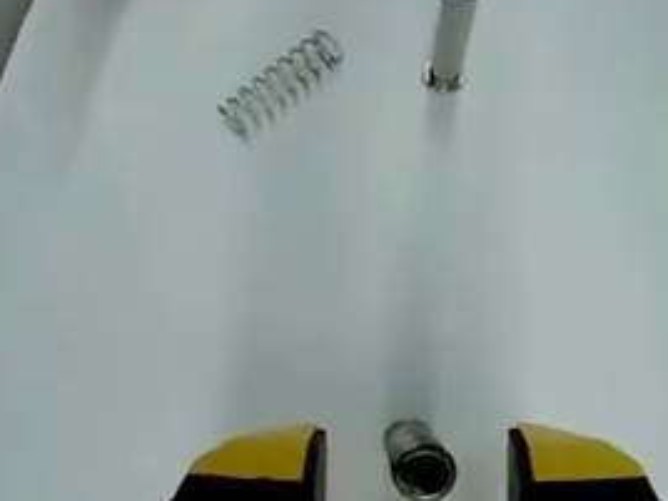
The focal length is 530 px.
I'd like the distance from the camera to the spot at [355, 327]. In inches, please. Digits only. 6.9
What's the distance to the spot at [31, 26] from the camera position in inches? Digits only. 8.6
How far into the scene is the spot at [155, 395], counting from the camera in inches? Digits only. 6.9
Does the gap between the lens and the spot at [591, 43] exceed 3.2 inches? yes
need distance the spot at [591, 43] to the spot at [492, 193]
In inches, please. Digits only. 3.5
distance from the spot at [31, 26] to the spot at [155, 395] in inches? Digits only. 7.5
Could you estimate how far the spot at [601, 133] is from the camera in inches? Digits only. 7.3
